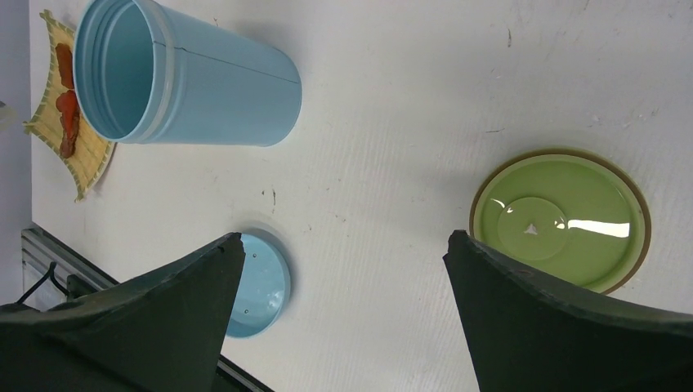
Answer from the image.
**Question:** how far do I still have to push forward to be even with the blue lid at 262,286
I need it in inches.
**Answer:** Approximately 3.8 in.

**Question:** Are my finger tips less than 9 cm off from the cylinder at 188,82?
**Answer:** No

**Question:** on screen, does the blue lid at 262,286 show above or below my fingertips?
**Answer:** The blue lid at 262,286 appears below the fingertips in the camera image.

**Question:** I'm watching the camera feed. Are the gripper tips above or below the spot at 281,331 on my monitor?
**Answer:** In the camera image, the gripper tips are above the spot at 281,331.

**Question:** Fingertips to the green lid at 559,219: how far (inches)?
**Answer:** My estimate: 7.1 in.

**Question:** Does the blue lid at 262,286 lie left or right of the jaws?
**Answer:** For the blue lid at 262,286, it's left.

